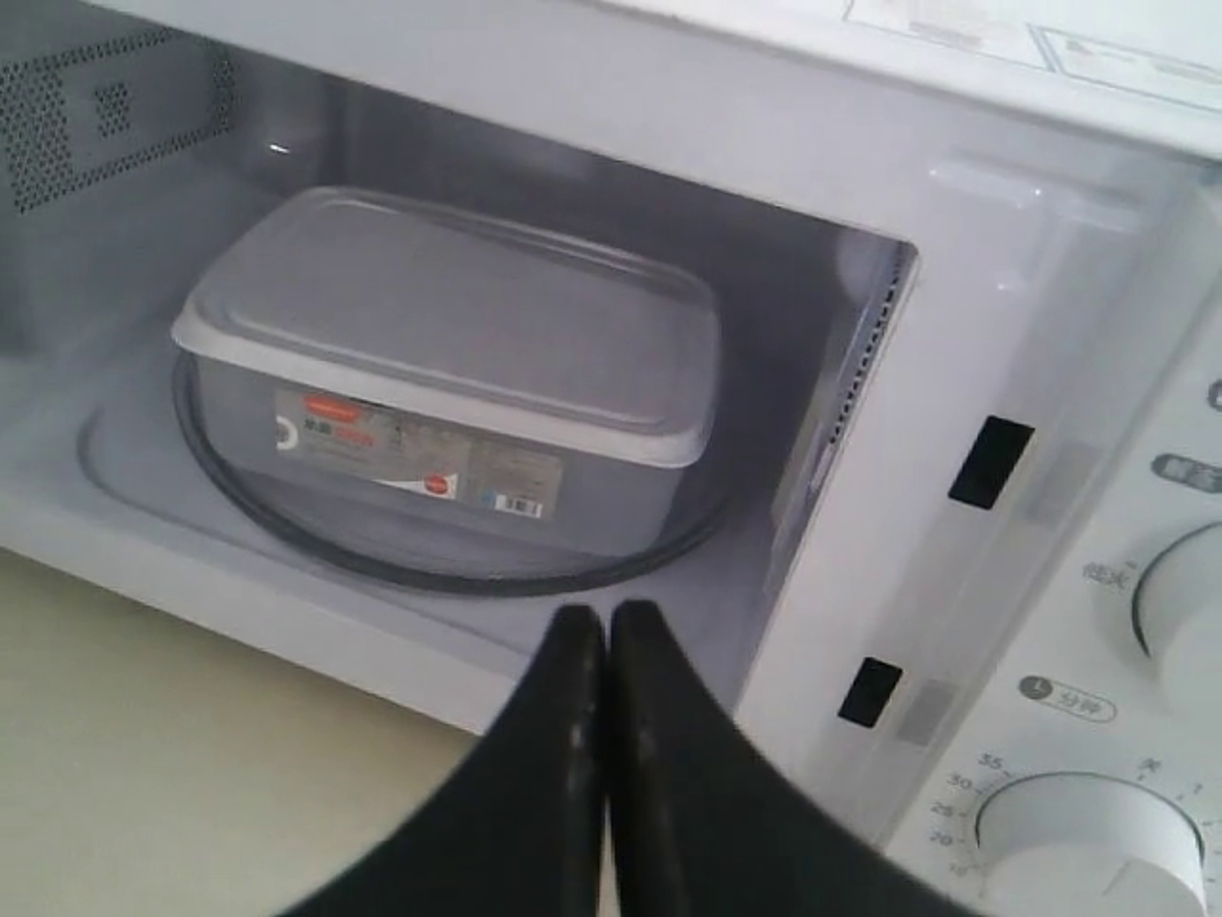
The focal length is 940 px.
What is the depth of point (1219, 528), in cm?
17.0
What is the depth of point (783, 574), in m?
0.26
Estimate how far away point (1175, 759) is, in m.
0.20
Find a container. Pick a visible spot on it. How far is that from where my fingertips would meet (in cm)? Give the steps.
Where the fingertips would meet: pixel (603, 667), depth: about 12.0 cm
Container: pixel (413, 358), depth: about 32.9 cm
Ahead = object depth - fingertip depth = 32.9 - 12.0 = 20.9 cm
Right of the fingertips: about -6.7 cm
Down from the fingertips: about -5.3 cm
Distance = sqrt(ahead^2 + right^2 + down^2) = sqrt(20.9^2 + (-6.7)^2 + (-5.3)^2) = 22.6 cm
